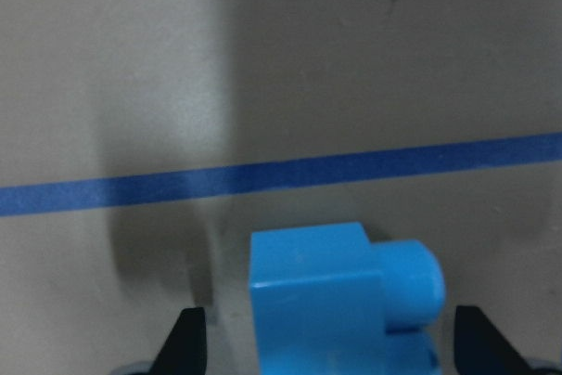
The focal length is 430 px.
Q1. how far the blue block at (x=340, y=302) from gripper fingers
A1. 1.6 inches

